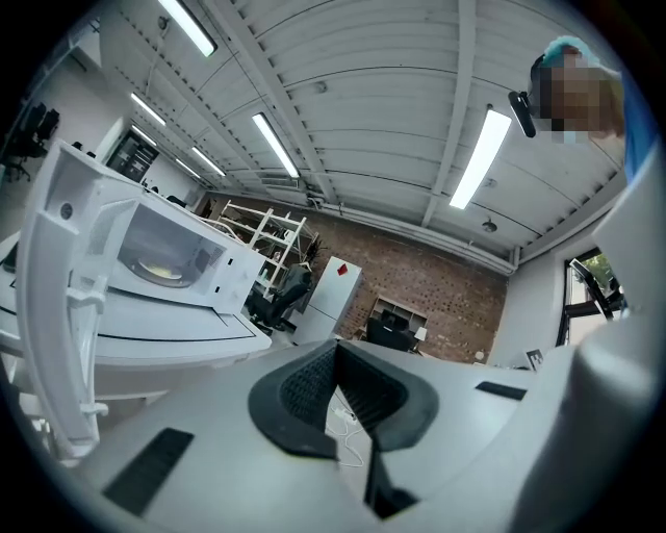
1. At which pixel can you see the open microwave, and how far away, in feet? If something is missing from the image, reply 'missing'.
(x=199, y=259), 1.6 ft
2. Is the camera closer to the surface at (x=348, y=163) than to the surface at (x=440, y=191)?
no
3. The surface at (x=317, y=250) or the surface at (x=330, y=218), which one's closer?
surface at (x=317, y=250)
